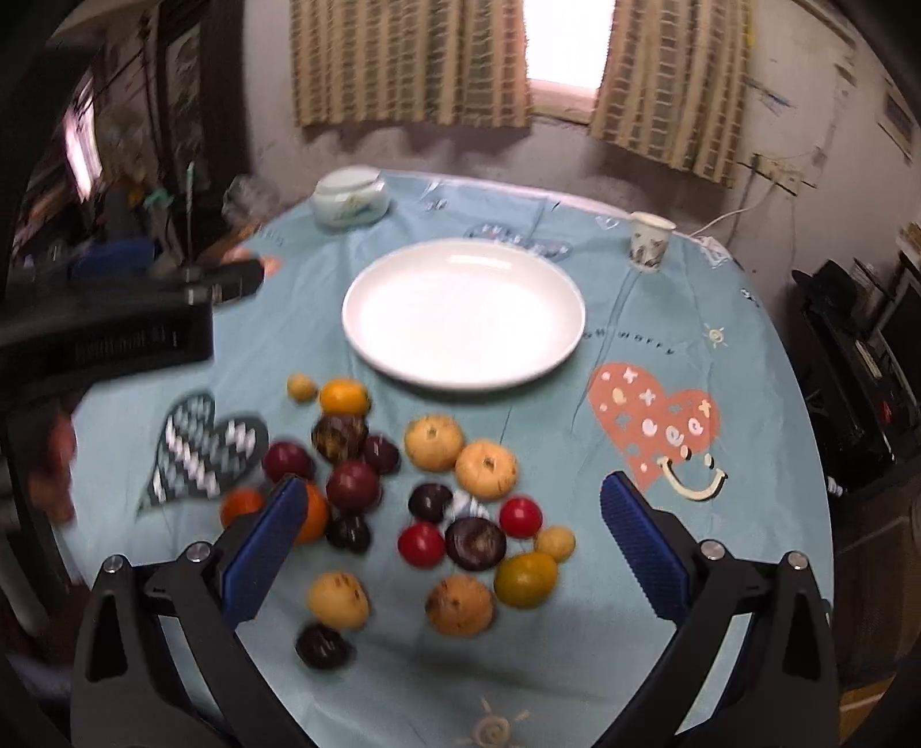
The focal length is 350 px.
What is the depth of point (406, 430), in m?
0.268
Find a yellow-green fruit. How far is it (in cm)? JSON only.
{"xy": [525, 577], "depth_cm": 18.8}
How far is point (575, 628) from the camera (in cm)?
18.6
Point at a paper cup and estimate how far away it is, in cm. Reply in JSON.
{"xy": [650, 235], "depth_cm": 43.7}
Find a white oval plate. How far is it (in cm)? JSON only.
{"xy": [449, 312], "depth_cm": 38.9}
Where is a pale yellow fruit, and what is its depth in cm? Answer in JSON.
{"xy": [433, 440], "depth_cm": 25.7}
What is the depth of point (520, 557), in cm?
19.9
